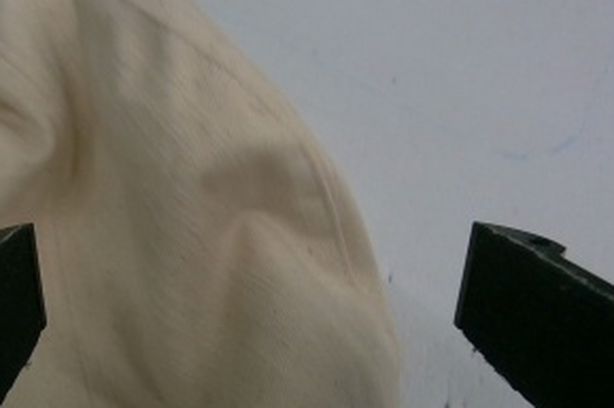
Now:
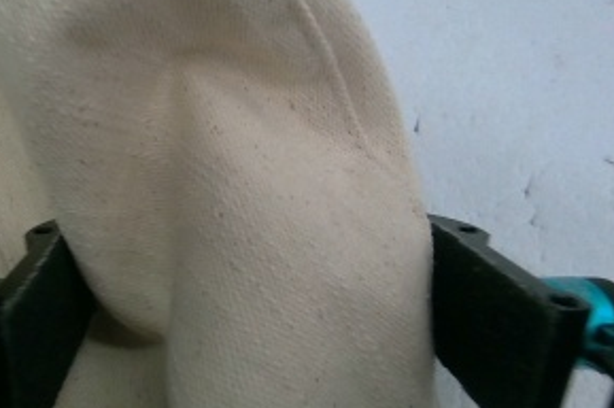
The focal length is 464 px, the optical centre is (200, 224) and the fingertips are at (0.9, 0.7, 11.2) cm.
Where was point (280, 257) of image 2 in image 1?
[312, 342]
